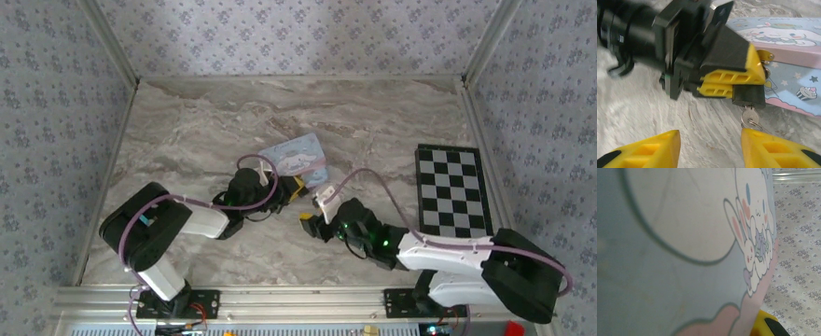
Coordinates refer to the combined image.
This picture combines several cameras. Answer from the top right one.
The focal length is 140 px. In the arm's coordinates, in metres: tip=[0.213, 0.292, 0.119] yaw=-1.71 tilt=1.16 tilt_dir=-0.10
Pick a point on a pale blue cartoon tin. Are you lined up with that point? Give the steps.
Pale blue cartoon tin: pixel (786, 63)
Spot straight below the gripper: (717, 166)
Offset right in the picture ≈ 0.076 m
Offset up in the picture ≈ 0.070 m
Picture right, in the arm's axes = (cos(yaw), sin(yaw)) = (cos(-1.71), sin(-1.71)) = (-0.139, -0.990)
Picture up, in the arm's axes = (-sin(yaw), cos(yaw)) = (0.990, -0.139)
Move = offset right × picture right + offset up × picture up = 0.076 × (-0.139, -0.990) + 0.070 × (0.990, -0.139) = (0.059, -0.085) m
New position = tip + move = (0.213, 0.292) + (0.059, -0.085) = (0.272, 0.207) m
Distance to move = √(0.059² + (-0.085)²) = 0.103 m
Lined up (within 0.02 m)? 0.103 ≥ 0.02, so no
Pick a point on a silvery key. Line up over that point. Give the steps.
Silvery key: pixel (748, 115)
Spot straight below the gripper: (717, 166)
Offset right in the picture ≈ 0.033 m
Offset up in the picture ≈ 0.026 m
Picture right, in the arm's axes = (cos(yaw), sin(yaw)) = (cos(-1.71), sin(-1.71)) = (-0.139, -0.990)
Picture up, in the arm's axes = (-sin(yaw), cos(yaw)) = (0.990, -0.139)
Move = offset right × picture right + offset up × picture up = 0.033 × (-0.139, -0.990) + 0.026 × (0.990, -0.139) = (0.021, -0.036) m
New position = tip + move = (0.213, 0.292) + (0.021, -0.036) = (0.234, 0.256) m
Distance to move = √(0.021² + (-0.036)²) = 0.042 m
Already lined up (within 0.02 m)? 0.042 ≥ 0.02, so no
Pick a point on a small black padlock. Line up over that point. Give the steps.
Small black padlock: pixel (748, 95)
Spot straight below the gripper: (717, 166)
Offset right in the picture ≈ 0.035 m
Offset up in the picture ≈ 0.041 m
Picture right, in the arm's axes = (cos(yaw), sin(yaw)) = (cos(-1.71), sin(-1.71)) = (-0.139, -0.990)
Picture up, in the arm's axes = (-sin(yaw), cos(yaw)) = (0.990, -0.139)
Move = offset right × picture right + offset up × picture up = 0.035 × (-0.139, -0.990) + 0.041 × (0.990, -0.139) = (0.036, -0.040) m
New position = tip + move = (0.213, 0.292) + (0.036, -0.040) = (0.249, 0.252) m
Distance to move = √(0.036² + (-0.040)²) = 0.054 m
Already lined up (within 0.02 m)? 0.054 ≥ 0.02, so no
